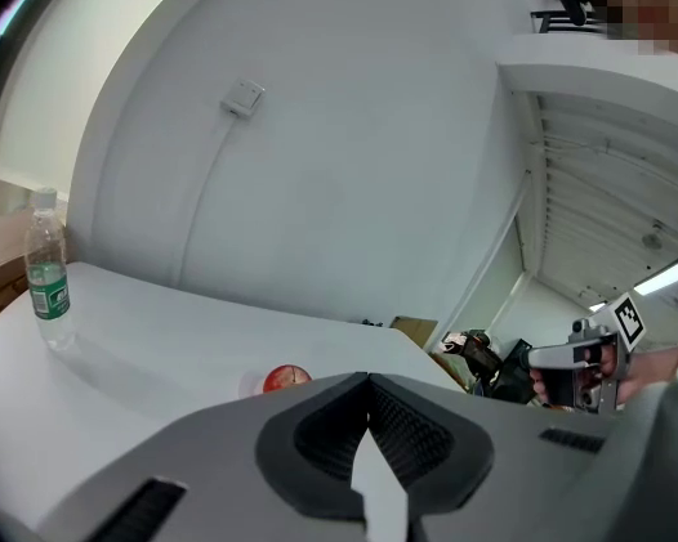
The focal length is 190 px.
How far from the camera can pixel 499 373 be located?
1.354 meters

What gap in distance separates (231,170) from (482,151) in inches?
48.86

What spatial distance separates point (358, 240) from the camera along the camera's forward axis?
73.4 centimetres

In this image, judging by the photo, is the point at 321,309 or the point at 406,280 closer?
the point at 321,309

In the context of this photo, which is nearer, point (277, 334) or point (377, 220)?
point (277, 334)

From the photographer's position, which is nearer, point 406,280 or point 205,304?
point 205,304

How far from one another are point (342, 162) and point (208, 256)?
0.484 m

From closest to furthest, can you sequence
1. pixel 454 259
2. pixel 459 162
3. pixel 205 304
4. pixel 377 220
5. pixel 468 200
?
pixel 205 304
pixel 377 220
pixel 459 162
pixel 468 200
pixel 454 259

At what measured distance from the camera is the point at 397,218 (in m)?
0.776

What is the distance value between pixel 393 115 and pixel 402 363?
849 mm

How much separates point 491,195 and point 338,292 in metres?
1.289

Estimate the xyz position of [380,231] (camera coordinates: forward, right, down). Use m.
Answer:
(0.764, 0.166, -0.163)

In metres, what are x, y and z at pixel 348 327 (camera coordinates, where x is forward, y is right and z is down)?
(0.648, 0.031, 0.195)

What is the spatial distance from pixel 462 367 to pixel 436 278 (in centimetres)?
75.6

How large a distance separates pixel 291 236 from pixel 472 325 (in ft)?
12.347

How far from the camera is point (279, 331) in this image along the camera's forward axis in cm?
47.6

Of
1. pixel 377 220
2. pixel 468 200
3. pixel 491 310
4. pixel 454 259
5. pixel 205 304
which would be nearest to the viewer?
pixel 205 304

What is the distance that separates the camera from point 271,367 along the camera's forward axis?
1.168 ft

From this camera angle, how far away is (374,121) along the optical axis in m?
0.552

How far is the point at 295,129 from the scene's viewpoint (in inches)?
18.73

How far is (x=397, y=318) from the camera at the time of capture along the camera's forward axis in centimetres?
109.8

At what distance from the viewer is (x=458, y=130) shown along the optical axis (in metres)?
0.711

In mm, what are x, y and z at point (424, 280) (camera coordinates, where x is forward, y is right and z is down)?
(1085, 510, 51)
